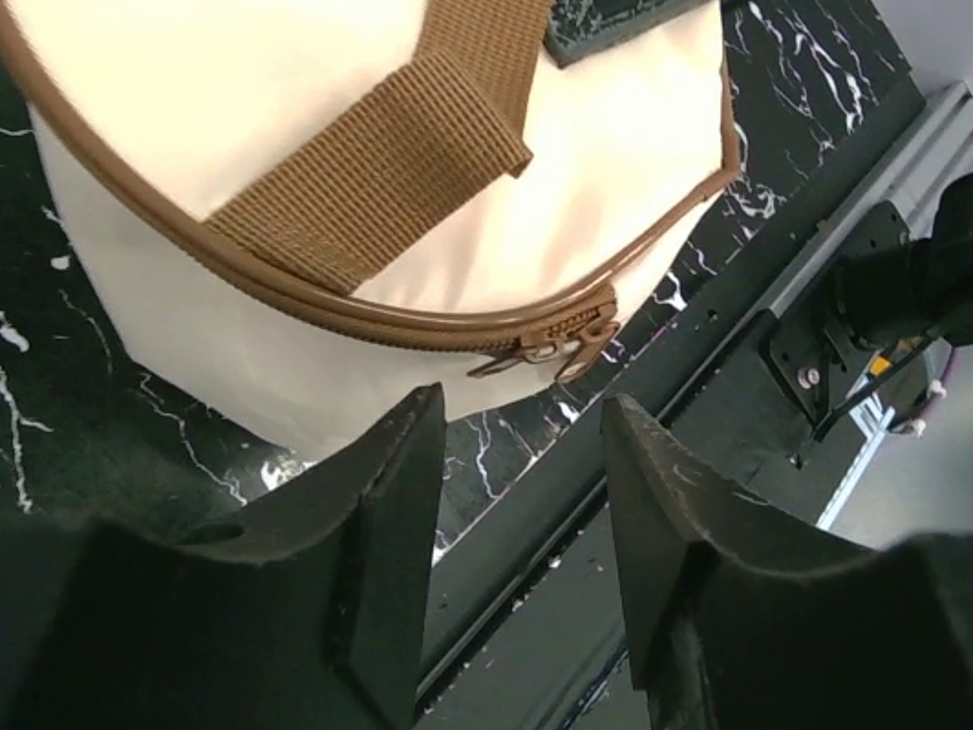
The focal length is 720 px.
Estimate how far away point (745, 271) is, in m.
0.475
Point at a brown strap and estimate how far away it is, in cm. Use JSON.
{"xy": [434, 132], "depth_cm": 12.5}
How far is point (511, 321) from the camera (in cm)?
13.8
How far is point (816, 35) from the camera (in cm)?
56.1
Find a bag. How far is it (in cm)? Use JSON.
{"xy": [341, 196], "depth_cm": 12.3}
